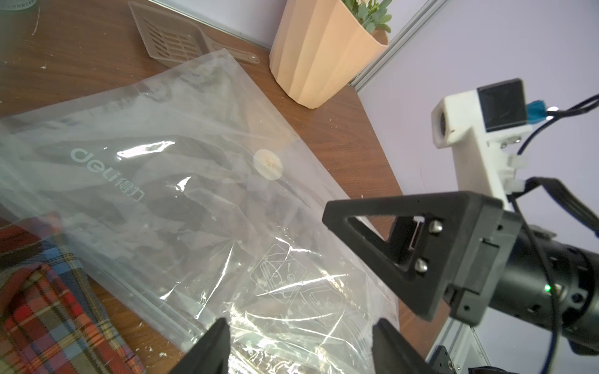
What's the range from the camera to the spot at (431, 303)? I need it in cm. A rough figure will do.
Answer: About 10 centimetres
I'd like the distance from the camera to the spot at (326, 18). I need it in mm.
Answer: About 316 millimetres
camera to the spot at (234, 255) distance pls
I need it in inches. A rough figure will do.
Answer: About 10 inches
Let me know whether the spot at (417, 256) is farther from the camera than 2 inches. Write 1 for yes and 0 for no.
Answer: 1
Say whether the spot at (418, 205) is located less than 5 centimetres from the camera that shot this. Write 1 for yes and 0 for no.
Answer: 0
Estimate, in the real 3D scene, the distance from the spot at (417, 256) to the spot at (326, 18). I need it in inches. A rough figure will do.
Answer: About 14 inches
